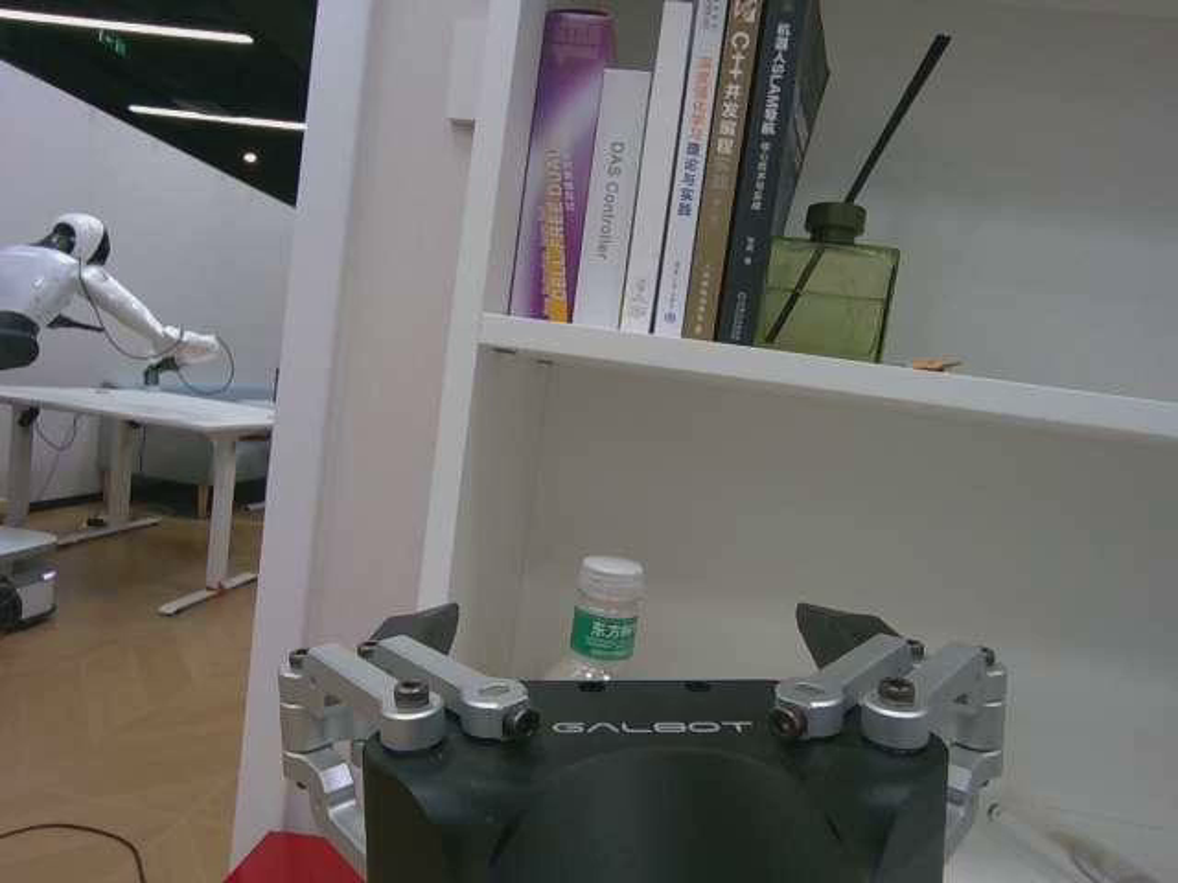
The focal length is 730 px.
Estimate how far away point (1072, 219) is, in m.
0.594
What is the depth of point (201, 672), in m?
2.259
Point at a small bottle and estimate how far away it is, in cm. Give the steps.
Location: (612, 584)
Endpoints: (573, 615), (635, 634)
Size in the image = √((635 - 573)² + (634 - 615)²) = 65 px
Real size ≈ 4.0 cm
Depth = focal length × real size / size in the image = 730 × 4.0 / 65 = 44.9 cm
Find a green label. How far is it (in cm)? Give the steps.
Location: (599, 635)
Endpoints: (573, 631), (634, 641)
Size in the image = √((634 - 573)² + (641 - 631)²) = 62 px
Real size ≈ 3.9 cm
Depth = focal length × real size / size in the image = 730 × 3.9 / 62 = 45.9 cm
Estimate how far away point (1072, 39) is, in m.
0.584
